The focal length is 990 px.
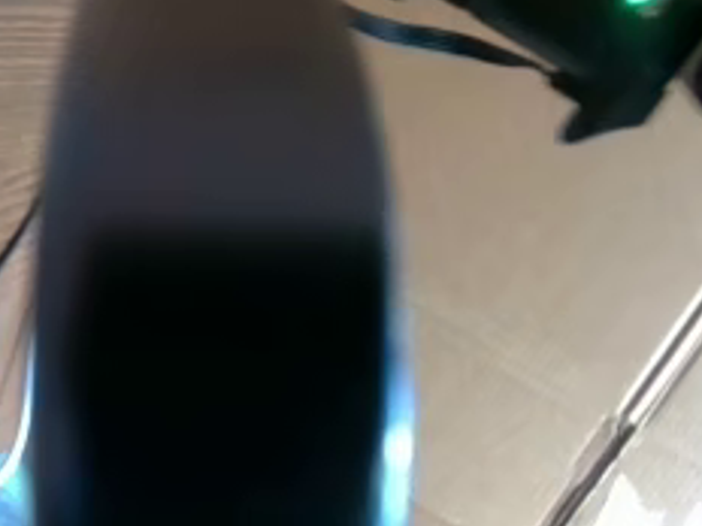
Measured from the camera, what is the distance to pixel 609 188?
896 millimetres

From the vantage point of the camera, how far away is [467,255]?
92.1 centimetres

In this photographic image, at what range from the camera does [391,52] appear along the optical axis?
90.1 cm

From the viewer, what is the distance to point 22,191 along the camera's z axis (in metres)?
0.477

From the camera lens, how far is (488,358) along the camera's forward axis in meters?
0.936

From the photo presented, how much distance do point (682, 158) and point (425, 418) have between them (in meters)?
0.322

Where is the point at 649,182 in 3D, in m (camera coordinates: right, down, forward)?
(0.249, -0.069, 0.891)

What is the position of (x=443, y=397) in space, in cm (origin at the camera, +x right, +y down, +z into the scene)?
(8.2, 12.6, 94.8)

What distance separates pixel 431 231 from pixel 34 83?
54.2cm

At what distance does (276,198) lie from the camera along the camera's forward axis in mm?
46

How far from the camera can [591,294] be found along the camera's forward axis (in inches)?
35.98

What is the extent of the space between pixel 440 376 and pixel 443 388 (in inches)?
0.48

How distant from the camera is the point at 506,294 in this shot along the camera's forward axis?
922 mm

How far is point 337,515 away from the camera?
4.7cm

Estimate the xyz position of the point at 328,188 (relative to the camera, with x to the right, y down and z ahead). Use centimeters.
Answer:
(-0.1, -0.4, 4.7)
